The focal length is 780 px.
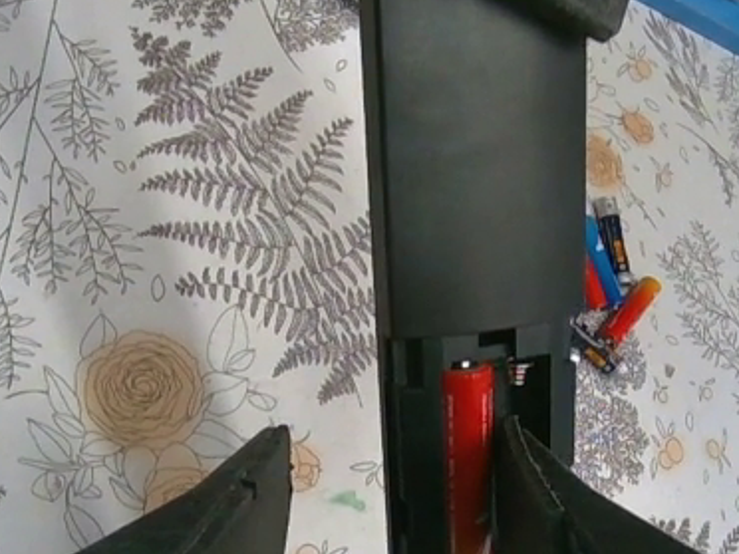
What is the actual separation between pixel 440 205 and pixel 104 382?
167 millimetres

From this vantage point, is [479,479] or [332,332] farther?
[332,332]

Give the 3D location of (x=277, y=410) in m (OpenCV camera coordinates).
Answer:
(-0.032, 0.047, 0.273)

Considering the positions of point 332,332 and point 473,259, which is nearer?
point 473,259

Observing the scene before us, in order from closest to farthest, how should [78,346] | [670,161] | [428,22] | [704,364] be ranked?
1. [428,22]
2. [78,346]
3. [704,364]
4. [670,161]

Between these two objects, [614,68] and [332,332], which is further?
[614,68]

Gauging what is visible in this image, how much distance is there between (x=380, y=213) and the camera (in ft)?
0.41

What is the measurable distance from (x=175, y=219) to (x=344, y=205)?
6.7 cm

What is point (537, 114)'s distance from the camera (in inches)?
5.06

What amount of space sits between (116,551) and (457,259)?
0.07 metres

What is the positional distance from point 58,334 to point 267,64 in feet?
0.45

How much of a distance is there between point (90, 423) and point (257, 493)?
6.23 inches

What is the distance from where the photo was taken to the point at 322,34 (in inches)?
13.30

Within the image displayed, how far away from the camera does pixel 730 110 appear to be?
43.4 cm

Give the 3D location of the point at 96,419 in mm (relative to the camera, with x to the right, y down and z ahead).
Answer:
(-87, 46, 249)

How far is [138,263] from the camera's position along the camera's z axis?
272 mm

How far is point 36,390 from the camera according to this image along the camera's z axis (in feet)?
0.80

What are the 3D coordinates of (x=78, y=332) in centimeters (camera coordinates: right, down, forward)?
(-9.4, 1.8, 25.6)

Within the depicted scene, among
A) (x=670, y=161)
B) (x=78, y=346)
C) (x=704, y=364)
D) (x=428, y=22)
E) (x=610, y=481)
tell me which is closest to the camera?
(x=428, y=22)

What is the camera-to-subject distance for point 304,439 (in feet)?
0.90

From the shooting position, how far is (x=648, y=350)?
35.1cm

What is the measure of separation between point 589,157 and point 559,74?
26.0 cm

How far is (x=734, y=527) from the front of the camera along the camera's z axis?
13.24 inches
